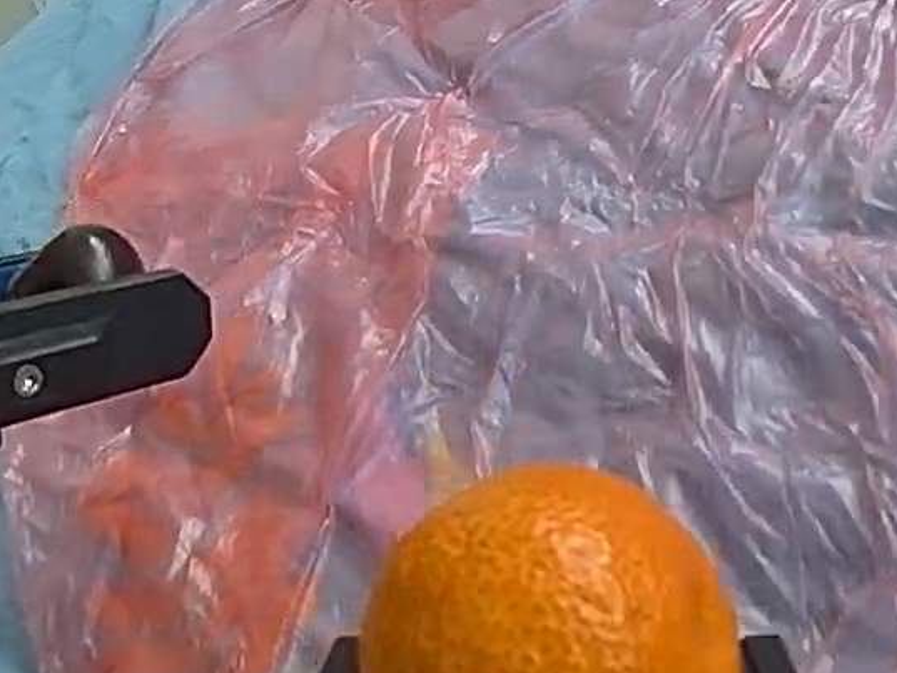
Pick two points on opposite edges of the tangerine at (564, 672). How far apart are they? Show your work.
Actual span ≈ 3.9 cm
Opposite edges: (359, 672), (739, 672)
Span in pixels = 739 - 359 = 380 px
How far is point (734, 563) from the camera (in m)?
0.227
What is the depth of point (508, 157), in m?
0.335
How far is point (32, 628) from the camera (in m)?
0.257
